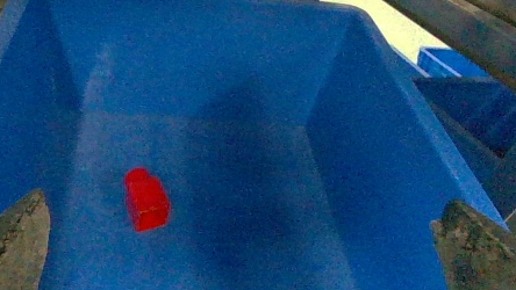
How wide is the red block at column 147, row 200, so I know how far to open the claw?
Around 41 millimeters
